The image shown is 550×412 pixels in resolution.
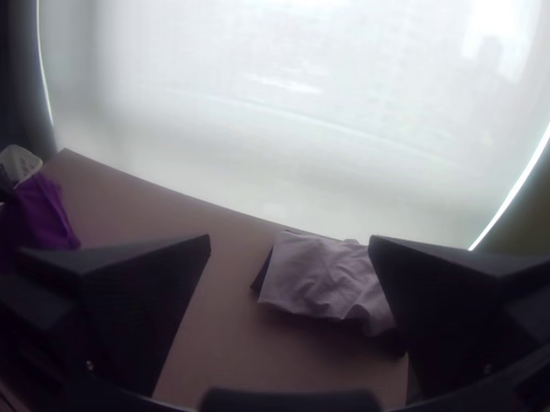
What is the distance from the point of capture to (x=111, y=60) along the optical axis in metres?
0.61

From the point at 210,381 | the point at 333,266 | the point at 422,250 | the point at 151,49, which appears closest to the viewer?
the point at 422,250

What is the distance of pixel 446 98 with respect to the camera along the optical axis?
45.1cm

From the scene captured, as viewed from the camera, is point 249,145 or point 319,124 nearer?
point 319,124

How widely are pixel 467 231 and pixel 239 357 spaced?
0.74 meters

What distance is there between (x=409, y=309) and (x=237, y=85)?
2.008 feet

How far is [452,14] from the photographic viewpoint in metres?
0.33

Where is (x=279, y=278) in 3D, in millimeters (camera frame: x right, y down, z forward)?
(7, 136, 480)

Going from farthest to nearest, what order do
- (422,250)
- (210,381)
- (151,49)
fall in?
(151,49) > (210,381) > (422,250)

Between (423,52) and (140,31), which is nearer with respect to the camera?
(423,52)

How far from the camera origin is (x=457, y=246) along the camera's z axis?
71.6cm

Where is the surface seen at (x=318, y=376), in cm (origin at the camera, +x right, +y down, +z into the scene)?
(7.2, 31.3, 39.8)

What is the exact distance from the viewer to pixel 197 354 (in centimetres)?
40.5

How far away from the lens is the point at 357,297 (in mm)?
425

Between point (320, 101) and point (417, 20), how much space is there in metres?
0.29

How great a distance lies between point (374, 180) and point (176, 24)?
2.147 feet

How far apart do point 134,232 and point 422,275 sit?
2.082 feet

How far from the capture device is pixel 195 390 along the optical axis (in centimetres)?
35.5

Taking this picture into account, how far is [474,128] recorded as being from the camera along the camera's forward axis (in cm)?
46.8

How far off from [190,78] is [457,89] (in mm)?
647

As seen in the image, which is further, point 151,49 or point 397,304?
point 151,49

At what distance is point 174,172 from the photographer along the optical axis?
82.9 centimetres

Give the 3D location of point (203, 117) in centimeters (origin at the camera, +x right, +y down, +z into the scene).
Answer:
(-19.6, -23.3, 66.2)
